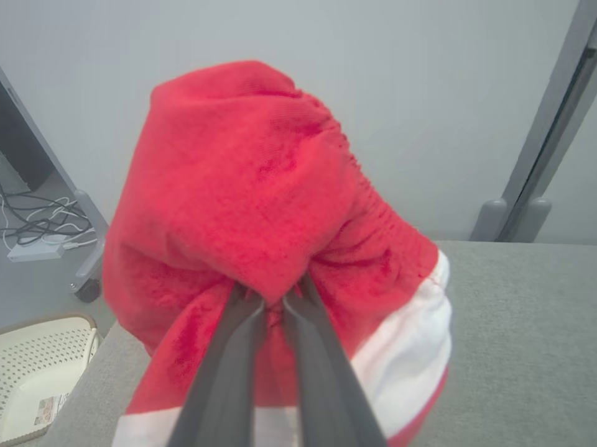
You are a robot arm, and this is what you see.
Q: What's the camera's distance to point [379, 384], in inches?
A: Maybe 3.7 inches.
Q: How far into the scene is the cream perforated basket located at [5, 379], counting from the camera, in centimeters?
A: It's 56.1 centimeters away.
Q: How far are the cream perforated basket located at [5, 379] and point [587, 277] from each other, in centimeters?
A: Estimated: 96.2 centimeters.
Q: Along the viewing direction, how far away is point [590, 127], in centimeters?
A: The depth is 46.2 centimeters.
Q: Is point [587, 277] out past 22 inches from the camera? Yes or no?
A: no
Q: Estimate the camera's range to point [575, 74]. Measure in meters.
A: It's roughly 0.427 meters from the lens.
